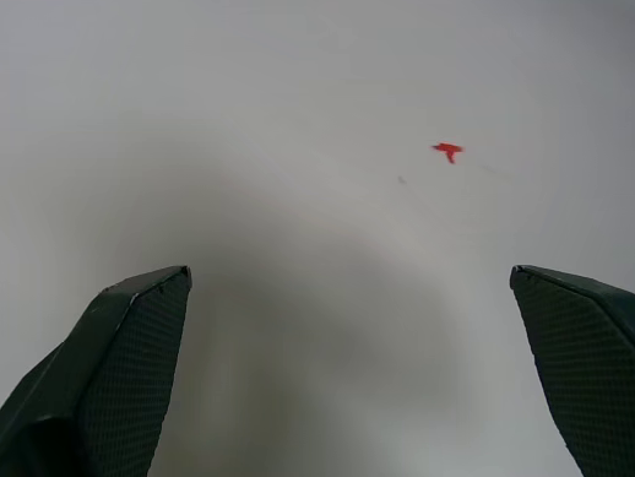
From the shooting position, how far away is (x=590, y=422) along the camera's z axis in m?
0.077

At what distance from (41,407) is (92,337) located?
0.038 ft

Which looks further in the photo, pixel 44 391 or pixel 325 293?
pixel 325 293

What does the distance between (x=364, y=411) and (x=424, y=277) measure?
2.19 inches

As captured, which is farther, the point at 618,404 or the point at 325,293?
the point at 325,293

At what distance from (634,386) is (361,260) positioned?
0.118 meters

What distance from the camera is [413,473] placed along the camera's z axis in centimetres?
13.0

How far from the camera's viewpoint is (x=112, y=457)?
6.5 centimetres

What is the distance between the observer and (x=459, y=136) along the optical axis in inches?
8.74

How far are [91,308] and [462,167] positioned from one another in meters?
0.175

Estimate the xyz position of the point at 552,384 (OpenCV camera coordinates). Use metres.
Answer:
(0.043, 0.027, 0.089)

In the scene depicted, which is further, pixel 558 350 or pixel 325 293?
pixel 325 293

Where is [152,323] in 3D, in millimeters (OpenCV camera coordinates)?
(-28, 14, 80)

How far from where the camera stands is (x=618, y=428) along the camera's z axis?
0.230 feet

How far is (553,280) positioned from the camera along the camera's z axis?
3.51 inches

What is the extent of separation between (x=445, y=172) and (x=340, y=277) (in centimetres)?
7.2

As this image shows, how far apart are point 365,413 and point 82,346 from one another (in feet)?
0.326

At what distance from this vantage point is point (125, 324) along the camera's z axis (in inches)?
2.72

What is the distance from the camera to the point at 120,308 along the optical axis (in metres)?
0.072

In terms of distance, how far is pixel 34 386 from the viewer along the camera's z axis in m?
0.060

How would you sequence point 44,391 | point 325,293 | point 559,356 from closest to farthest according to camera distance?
1. point 44,391
2. point 559,356
3. point 325,293

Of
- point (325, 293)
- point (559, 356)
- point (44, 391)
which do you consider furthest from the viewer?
point (325, 293)

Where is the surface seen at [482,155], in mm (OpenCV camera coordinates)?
(73, -37, 218)
